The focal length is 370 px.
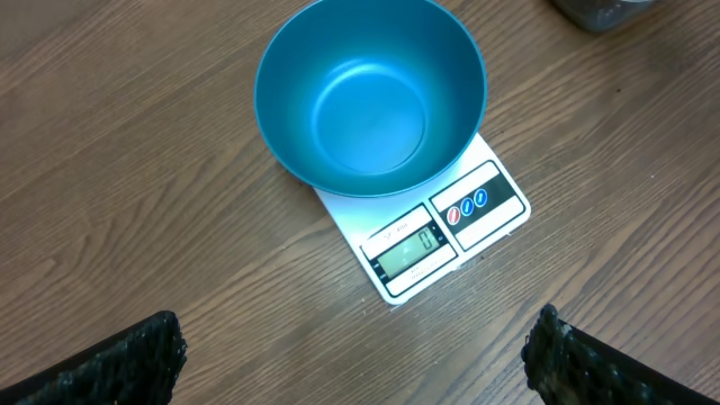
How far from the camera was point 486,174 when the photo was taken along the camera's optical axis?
0.32 metres

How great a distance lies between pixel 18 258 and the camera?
360 millimetres

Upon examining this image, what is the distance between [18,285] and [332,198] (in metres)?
0.32

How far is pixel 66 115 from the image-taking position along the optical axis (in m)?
0.40

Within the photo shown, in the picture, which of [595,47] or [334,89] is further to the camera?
[595,47]

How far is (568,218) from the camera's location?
328mm

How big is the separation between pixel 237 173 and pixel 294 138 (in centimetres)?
9.4

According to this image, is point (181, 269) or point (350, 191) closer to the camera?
point (350, 191)

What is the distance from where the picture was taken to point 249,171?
364mm

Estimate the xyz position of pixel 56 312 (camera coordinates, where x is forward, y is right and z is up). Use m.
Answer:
(0.344, -0.290, -0.104)

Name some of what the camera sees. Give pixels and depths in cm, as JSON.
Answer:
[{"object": "scale", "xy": [451, 225], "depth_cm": 31.8}]

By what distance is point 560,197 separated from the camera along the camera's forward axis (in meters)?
0.33

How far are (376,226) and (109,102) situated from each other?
32.6cm

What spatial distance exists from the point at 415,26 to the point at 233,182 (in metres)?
0.22

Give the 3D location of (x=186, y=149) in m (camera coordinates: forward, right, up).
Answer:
(0.375, -0.181, 0.056)

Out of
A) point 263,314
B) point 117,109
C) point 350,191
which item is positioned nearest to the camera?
point 350,191

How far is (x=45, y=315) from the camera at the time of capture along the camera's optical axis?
0.34m

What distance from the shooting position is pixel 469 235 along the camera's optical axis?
31.6 cm
